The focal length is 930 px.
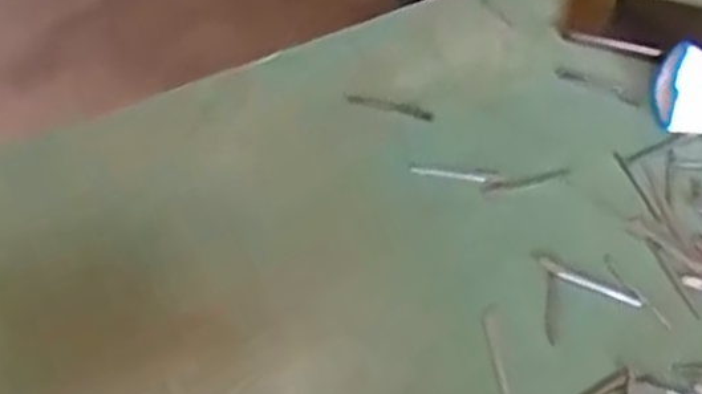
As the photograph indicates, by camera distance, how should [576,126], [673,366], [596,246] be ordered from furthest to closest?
[576,126], [596,246], [673,366]

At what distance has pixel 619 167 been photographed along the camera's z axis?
0.645 m

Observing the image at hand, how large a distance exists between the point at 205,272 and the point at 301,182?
87mm

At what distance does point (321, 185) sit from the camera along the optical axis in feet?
2.039

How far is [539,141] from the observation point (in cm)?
65.7

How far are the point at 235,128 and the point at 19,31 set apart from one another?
1167 millimetres

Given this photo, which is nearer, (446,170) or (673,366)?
(673,366)

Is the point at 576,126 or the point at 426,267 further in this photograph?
the point at 576,126

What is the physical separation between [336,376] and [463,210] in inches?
6.13

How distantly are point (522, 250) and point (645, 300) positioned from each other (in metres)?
0.082

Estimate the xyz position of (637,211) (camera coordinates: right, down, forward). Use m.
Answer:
(0.193, 0.010, 0.619)

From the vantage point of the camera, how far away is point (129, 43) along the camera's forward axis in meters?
1.794

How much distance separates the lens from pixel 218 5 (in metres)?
1.859

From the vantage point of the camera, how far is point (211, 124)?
26.14 inches

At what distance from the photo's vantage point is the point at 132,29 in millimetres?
1805

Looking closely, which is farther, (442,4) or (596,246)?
(442,4)

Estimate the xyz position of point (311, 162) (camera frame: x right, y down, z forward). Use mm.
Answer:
(-27, -23, 632)

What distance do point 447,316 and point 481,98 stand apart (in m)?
0.199

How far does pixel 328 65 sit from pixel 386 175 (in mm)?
115

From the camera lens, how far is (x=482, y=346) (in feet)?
1.799

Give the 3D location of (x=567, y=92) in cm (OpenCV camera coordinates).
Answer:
(16.4, -7.9, 69.7)

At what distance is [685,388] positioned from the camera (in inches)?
20.98

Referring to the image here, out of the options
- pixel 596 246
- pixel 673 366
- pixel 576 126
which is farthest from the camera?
pixel 576 126
